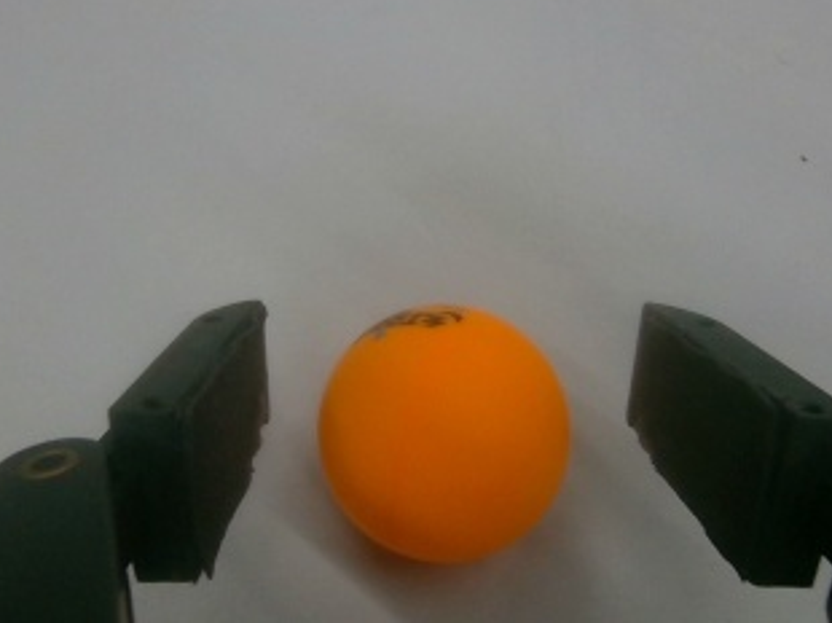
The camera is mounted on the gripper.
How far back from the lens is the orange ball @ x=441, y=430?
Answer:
84 millimeters
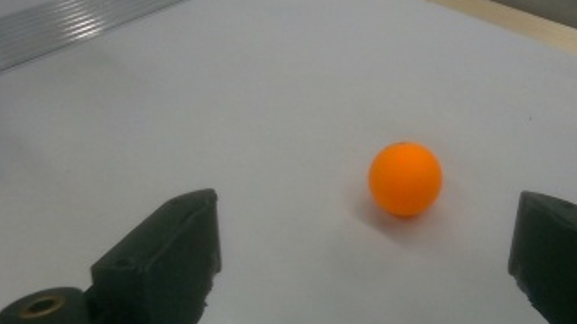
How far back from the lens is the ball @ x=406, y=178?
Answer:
199 millimeters
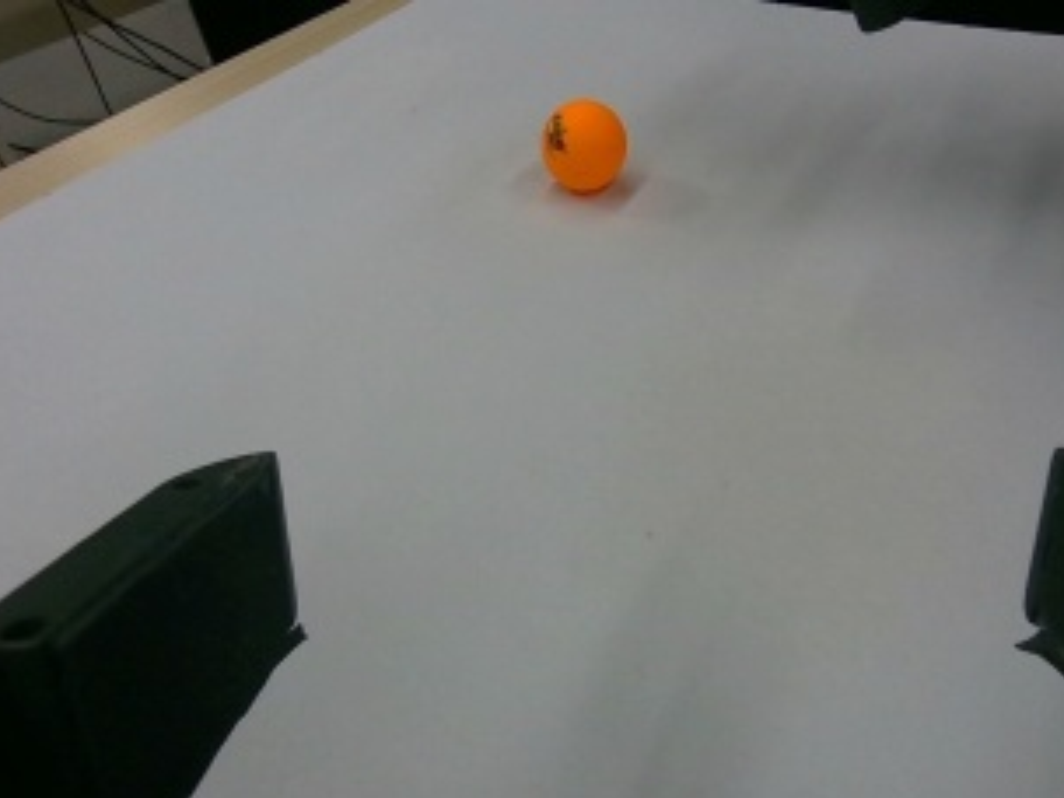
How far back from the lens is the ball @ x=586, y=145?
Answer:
344 millimeters
